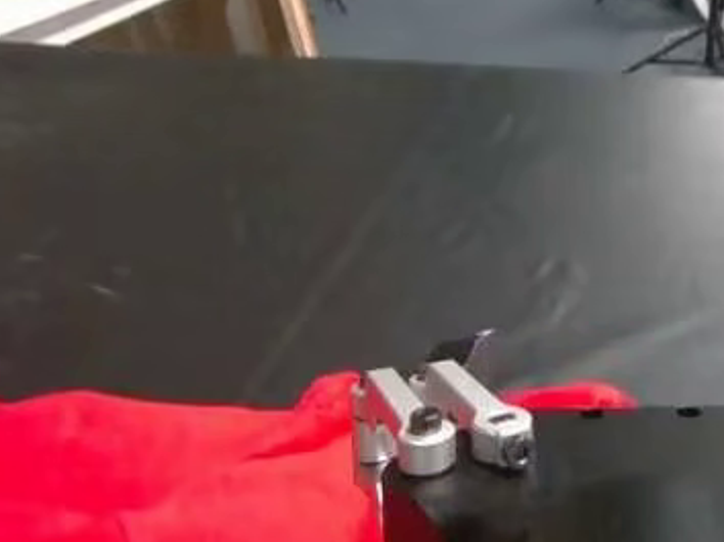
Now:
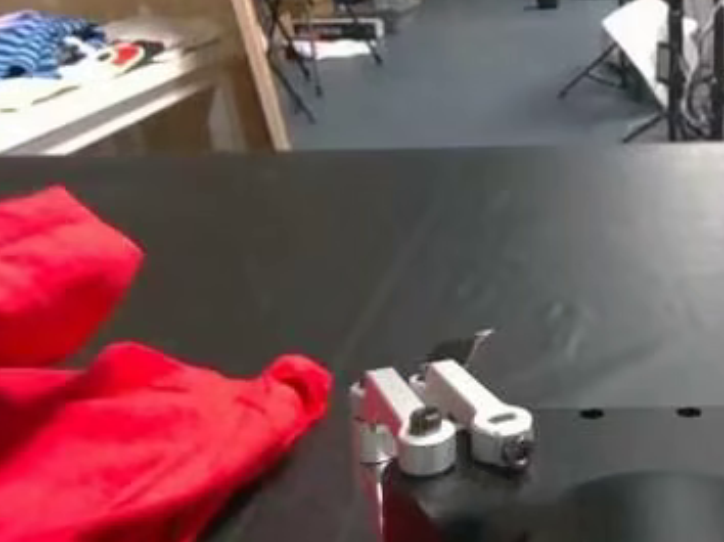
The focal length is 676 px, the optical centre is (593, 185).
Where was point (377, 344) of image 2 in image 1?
[352, 291]
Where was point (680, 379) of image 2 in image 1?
[676, 363]
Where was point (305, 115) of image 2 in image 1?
[337, 5]
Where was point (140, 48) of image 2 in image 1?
out of view
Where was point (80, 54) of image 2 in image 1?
out of view
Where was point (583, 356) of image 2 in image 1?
[571, 326]
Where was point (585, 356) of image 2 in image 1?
[573, 326]
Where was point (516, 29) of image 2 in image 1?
out of view
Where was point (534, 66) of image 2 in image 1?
out of view
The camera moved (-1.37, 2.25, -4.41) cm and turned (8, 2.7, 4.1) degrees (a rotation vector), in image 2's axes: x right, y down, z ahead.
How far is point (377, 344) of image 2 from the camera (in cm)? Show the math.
In image 1: (352, 291)
Lens distortion: small
Without the rotation = (352, 291) rotated by (-8, -2.7, -4.1) degrees = (318, 413)
Parallax in y = 413 - 344 = 69 px
Pixels from centre = 413 - 185 = 228 px
Depth = (focal length * move down - pixels from centre * move ahead) / parallax = (676 * 2.25 - 228 * (-4.41)) / 69 = (1521 - (-1005.48)) / 69 = 2526.48 / 69 = 36.6 cm
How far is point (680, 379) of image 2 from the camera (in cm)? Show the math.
In image 1: (676, 363)
Lens distortion: small
Without the rotation = (676, 363) rotated by (-8, -2.7, -4.1) degrees = (663, 462)
Parallax in y = 462 - 379 = 83 px
Pixels from centre = 462 - 185 = 277 px
Depth = (focal length * move down - pixels from centre * move ahead) / parallax = (676 * 2.25 - 277 * (-4.41)) / 83 = (1521 - (-1221.57)) / 83 = 2742.57 / 83 = 33.0 cm
